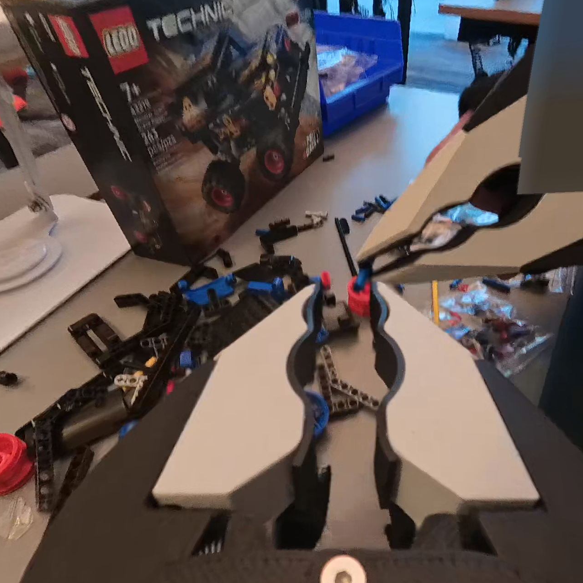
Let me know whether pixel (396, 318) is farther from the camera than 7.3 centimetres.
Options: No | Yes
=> Yes
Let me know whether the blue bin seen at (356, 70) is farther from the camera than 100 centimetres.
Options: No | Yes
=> No
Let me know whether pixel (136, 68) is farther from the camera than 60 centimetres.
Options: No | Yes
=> No
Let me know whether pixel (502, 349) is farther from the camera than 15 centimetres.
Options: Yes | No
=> Yes
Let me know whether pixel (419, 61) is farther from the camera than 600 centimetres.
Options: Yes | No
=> No
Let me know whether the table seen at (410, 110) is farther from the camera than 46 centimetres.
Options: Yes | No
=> Yes
